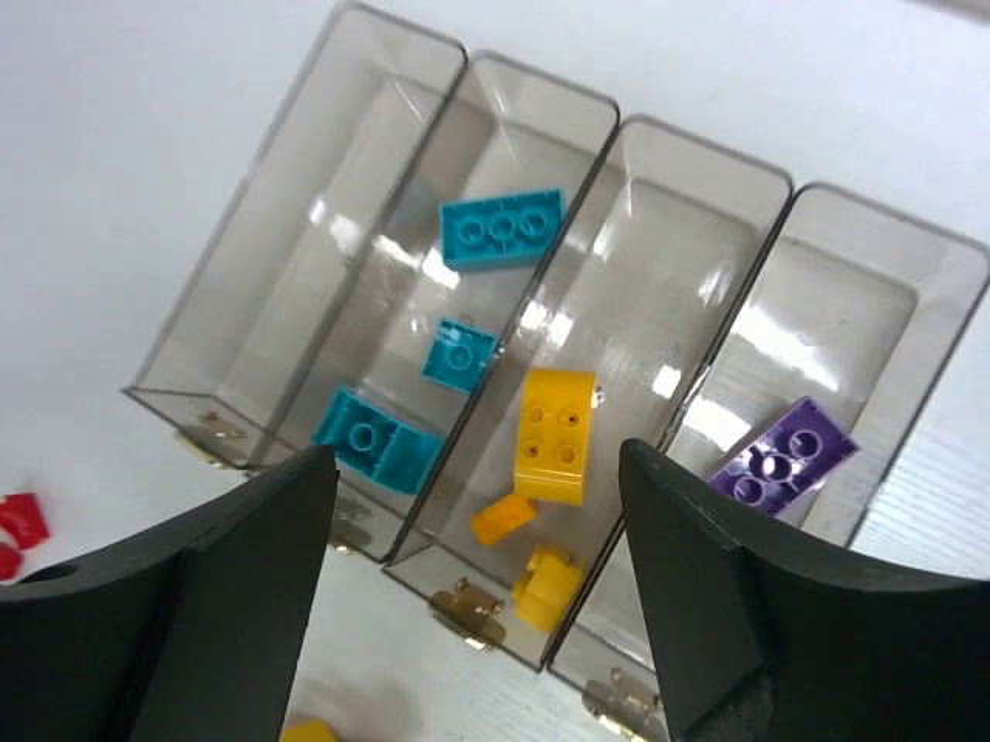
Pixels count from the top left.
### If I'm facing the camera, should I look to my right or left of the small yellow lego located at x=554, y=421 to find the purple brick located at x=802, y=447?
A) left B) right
A

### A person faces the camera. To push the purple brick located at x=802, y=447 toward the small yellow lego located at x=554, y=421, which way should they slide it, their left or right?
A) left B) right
B

